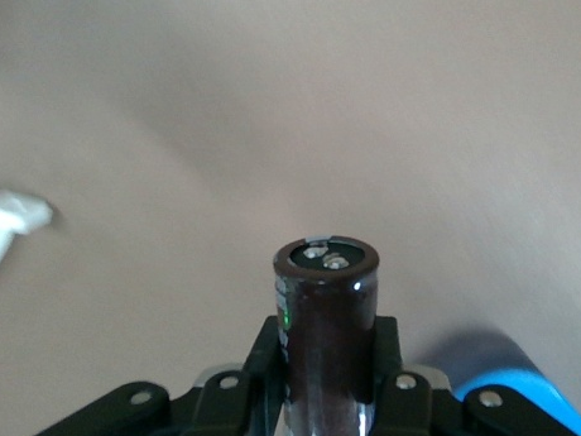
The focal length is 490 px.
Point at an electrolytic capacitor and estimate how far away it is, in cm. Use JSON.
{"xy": [327, 349], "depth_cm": 13.4}
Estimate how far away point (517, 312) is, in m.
0.31
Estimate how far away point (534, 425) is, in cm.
10.0
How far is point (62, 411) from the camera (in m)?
0.31
